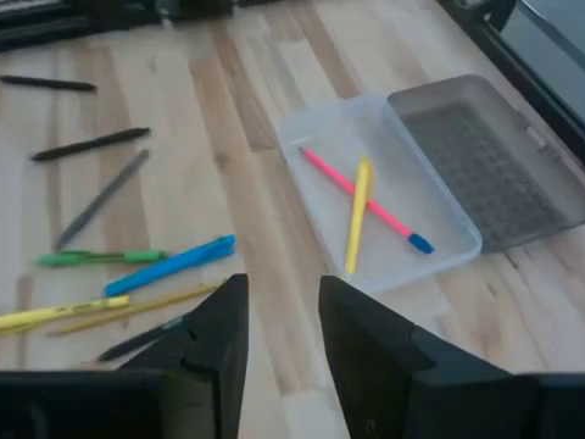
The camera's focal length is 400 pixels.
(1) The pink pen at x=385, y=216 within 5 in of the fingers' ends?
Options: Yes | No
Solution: No
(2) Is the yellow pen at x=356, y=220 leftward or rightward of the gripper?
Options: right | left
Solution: right
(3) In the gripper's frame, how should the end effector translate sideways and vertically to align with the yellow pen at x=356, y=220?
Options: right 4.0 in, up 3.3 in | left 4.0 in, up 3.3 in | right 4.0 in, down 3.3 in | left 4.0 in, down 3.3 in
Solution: right 4.0 in, down 3.3 in
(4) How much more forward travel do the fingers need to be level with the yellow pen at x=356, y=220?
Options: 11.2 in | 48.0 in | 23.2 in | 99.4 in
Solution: 11.2 in
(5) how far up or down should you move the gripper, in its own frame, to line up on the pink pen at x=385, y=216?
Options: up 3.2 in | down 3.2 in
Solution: down 3.2 in
